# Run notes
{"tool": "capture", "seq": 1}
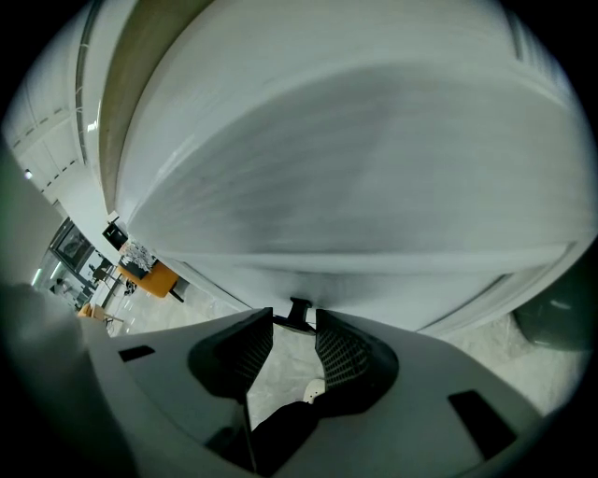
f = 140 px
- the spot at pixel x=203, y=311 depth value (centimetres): 75
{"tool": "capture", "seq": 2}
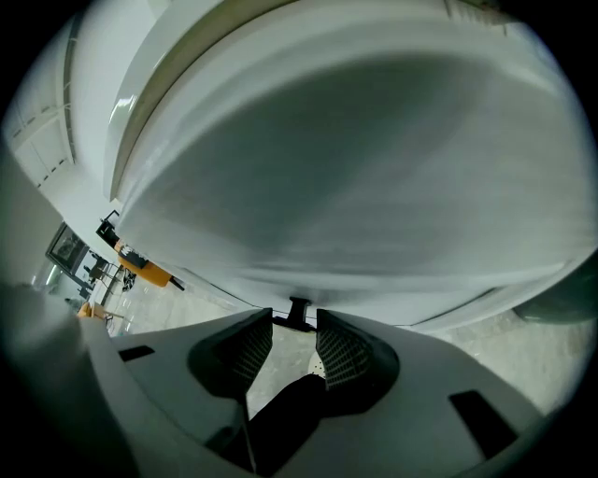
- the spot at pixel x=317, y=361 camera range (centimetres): 40
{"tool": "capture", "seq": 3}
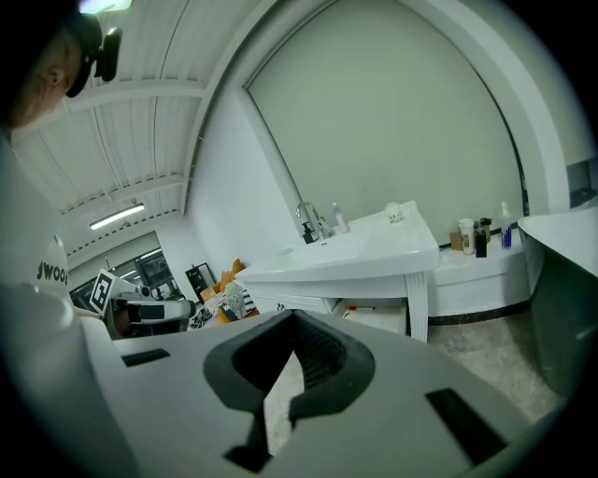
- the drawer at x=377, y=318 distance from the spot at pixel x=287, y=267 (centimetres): 38
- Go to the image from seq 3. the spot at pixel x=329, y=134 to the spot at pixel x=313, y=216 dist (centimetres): 61
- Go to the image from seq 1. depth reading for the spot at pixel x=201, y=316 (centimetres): 73
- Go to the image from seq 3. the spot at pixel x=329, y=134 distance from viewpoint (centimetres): 82
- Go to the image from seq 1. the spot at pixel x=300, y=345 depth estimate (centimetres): 47
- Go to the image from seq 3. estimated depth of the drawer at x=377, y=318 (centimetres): 41
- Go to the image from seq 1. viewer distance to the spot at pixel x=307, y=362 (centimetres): 42
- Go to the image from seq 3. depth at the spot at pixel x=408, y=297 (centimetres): 28
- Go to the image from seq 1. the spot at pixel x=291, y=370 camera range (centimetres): 41
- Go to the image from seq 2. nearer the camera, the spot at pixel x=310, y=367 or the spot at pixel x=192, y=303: spot at pixel x=310, y=367
